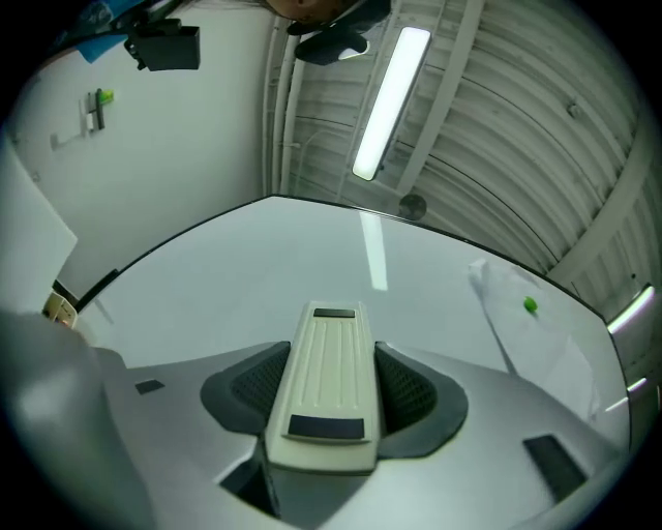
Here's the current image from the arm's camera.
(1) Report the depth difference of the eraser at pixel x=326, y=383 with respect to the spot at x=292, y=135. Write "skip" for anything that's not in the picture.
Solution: -1207 millimetres
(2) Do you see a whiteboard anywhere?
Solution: yes
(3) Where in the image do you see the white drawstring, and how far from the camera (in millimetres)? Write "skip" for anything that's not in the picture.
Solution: skip
